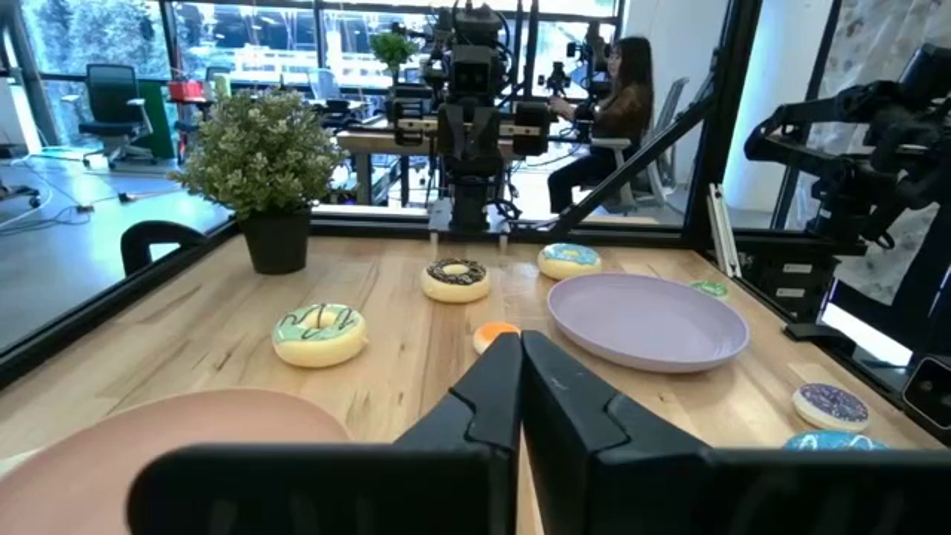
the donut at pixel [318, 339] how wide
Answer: around 3.1 inches
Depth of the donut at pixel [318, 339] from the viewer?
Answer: around 16.0 inches
